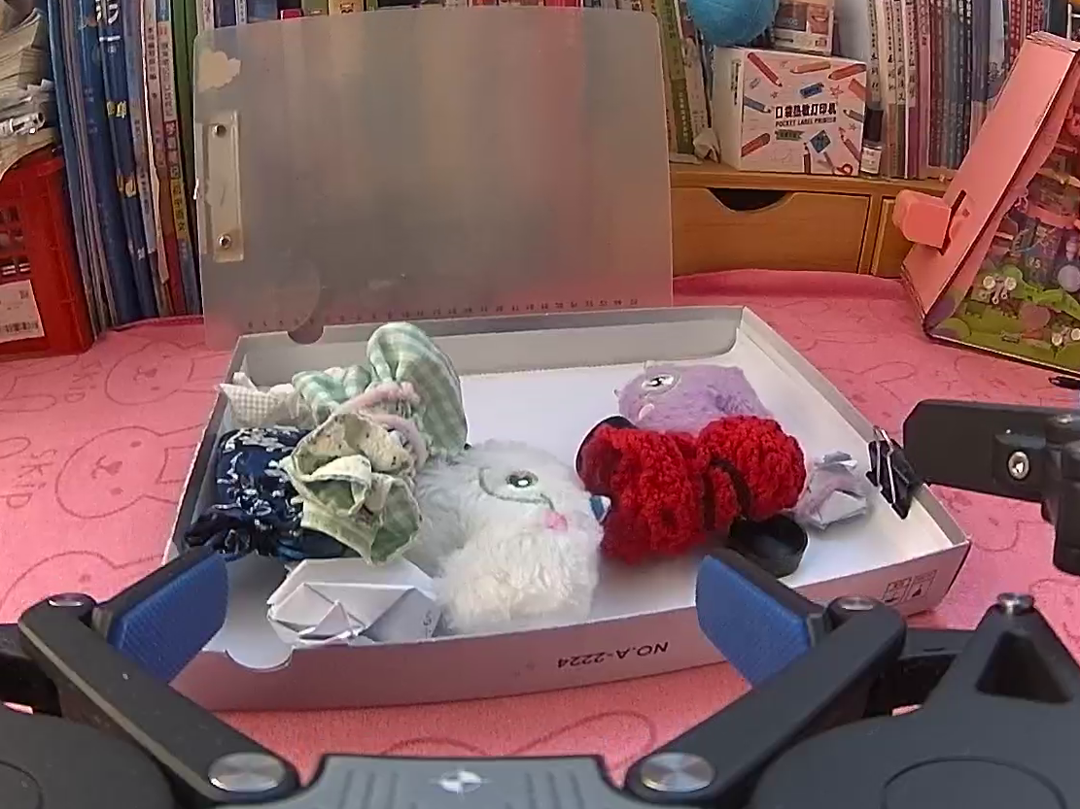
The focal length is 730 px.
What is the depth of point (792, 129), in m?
0.493
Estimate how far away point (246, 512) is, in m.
0.242
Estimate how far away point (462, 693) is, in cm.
21.8
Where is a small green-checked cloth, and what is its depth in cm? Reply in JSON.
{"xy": [354, 471], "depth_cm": 22.3}
